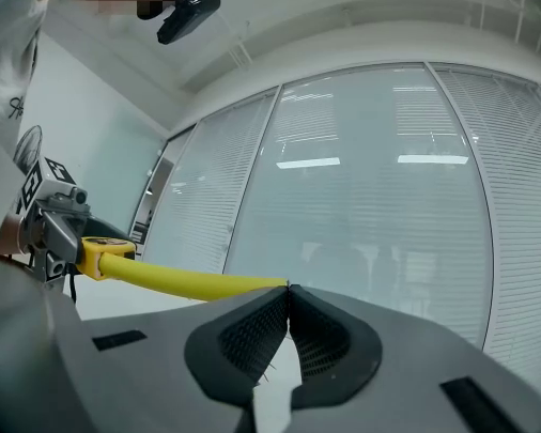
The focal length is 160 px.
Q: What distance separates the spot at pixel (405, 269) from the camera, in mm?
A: 398 mm
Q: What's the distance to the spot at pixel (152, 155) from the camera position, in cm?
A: 201.3 cm
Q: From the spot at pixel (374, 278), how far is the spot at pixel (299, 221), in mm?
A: 347 mm
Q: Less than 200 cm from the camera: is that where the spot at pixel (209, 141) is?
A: yes
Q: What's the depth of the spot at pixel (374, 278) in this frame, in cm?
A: 44.5 cm
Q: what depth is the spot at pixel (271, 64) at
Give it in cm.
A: 132.6 cm
